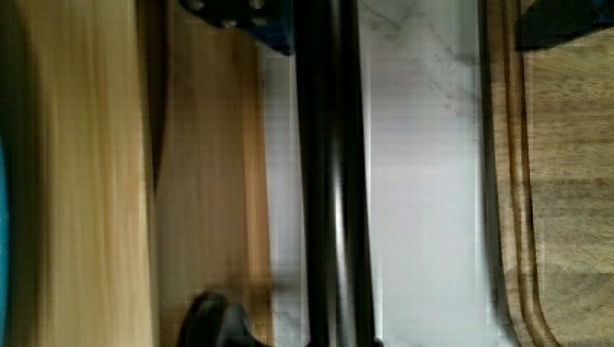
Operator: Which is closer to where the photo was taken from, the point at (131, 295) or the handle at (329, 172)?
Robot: The point at (131, 295), it seems.
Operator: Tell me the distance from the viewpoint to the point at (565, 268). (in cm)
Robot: It's about 20.1 cm away.
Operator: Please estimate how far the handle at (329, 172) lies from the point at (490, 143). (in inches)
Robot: Best guess: 4.2 in.
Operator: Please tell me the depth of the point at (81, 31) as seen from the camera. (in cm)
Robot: 10.8 cm from the camera.
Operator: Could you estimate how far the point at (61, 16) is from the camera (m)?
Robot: I'd estimate 0.109 m.
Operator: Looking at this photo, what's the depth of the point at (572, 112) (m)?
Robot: 0.202 m or so.
